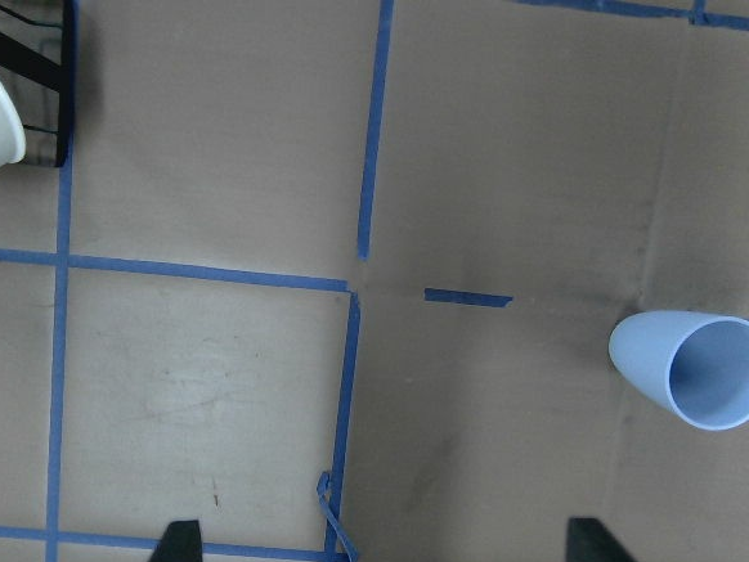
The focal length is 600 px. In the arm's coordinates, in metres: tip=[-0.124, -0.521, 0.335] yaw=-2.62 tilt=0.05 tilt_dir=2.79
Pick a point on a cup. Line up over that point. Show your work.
Cup: at (702, 356)
Spot straight below the gripper: (343, 322)
Offset right in the image ~ 0.280 m
Offset up in the image ~ -0.026 m
Image right, in the arm's axes = (cos(yaw), sin(yaw)) = (cos(-2.62), sin(-2.62)) = (-0.867, -0.498)
Image up, in the arm's axes = (-sin(yaw), cos(yaw)) = (0.498, -0.867)
Move = offset right * image right + offset up * image up = 0.280 * (-0.867, -0.498) + (-0.026) * (0.498, -0.867) = (-0.256, -0.117) m
Target = tip + move = (-0.124, -0.521) + (-0.256, -0.117) = (-0.380, -0.638) m
Length of the move = sqrt((-0.256)**2 + (-0.117)**2) = 0.281 m
Lined up to begin with (within 0.02 m)? 0.281 >= 0.02, so no
